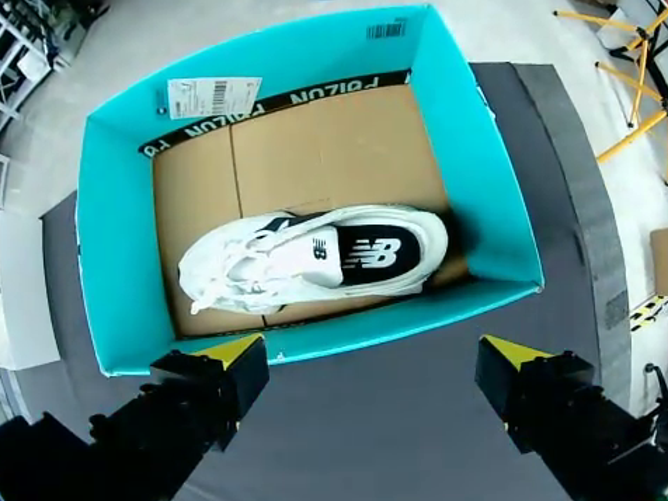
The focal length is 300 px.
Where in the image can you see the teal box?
(115, 240)

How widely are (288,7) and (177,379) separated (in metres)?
1.863

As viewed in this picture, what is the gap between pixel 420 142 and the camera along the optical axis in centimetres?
34.0

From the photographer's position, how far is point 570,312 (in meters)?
0.312

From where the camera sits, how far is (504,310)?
0.323 meters

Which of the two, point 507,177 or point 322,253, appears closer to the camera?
point 507,177

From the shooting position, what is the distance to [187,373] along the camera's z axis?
71 mm

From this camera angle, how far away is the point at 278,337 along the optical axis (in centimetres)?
26.9

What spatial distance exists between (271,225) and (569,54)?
6.704 ft

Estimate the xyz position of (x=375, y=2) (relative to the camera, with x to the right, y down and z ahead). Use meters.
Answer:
(0.179, -1.393, 1.214)

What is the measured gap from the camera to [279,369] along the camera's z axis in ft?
1.132

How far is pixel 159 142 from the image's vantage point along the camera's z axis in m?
0.347

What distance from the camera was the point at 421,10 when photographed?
8.15 inches

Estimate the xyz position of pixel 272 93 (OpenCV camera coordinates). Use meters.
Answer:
(-0.080, -0.189, 0.319)

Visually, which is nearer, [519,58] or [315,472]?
[315,472]

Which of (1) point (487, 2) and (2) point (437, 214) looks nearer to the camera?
(2) point (437, 214)

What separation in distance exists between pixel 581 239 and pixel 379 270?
12.36 inches

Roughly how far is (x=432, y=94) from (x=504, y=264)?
19.8 cm
